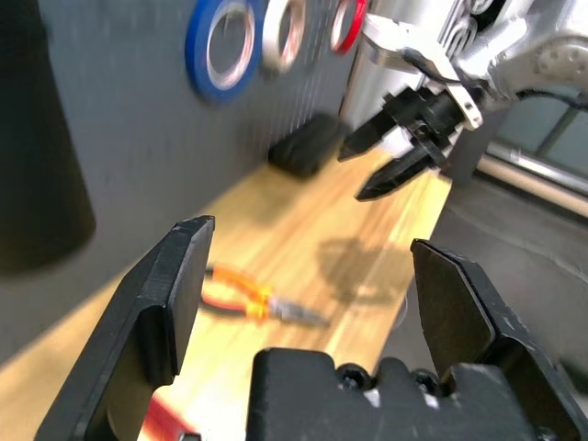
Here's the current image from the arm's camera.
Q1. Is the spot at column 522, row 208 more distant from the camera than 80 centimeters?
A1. Yep

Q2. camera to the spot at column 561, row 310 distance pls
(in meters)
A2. Maybe 1.182 meters.

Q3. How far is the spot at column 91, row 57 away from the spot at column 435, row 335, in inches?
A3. It comes to 11.1 inches.

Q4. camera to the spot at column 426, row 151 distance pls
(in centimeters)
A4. Close to 35.0 centimeters.

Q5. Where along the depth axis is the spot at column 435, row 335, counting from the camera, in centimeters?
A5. 10.5 centimeters.

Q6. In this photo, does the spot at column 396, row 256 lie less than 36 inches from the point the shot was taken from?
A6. Yep

